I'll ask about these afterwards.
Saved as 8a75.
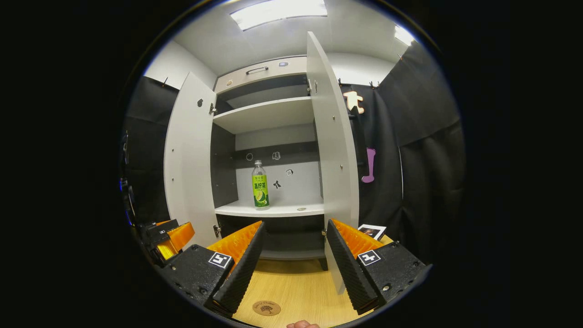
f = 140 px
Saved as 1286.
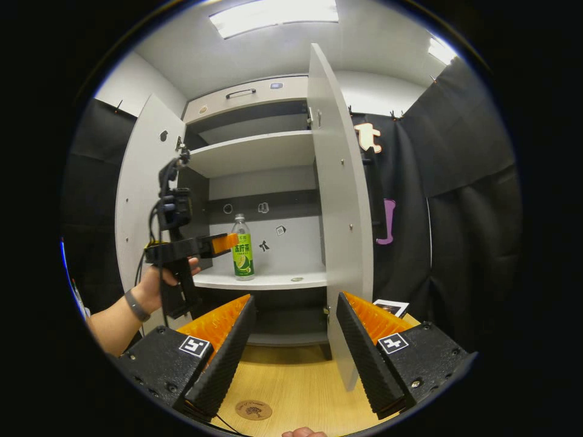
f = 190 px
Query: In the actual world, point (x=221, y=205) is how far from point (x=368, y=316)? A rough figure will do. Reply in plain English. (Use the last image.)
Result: About 33 inches apart.
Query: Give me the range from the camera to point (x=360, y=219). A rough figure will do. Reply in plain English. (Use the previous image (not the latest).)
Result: Roughly 36 inches.
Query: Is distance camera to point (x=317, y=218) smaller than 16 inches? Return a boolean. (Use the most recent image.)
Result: False
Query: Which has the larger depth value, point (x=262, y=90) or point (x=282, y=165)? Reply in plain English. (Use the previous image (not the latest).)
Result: It would be point (x=282, y=165).
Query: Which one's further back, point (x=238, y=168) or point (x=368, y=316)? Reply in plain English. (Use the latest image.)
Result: It's point (x=238, y=168).
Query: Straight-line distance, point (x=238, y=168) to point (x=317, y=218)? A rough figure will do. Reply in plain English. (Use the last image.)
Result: roughly 17 inches
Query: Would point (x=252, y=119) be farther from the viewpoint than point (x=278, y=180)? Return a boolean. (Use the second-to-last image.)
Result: False
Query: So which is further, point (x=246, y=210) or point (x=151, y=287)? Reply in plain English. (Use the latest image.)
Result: My answer is point (x=246, y=210).
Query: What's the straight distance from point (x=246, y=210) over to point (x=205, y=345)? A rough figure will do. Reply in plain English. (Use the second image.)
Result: ~31 inches
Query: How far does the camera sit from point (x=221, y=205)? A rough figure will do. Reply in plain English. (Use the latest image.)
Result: I'd say 33 inches.
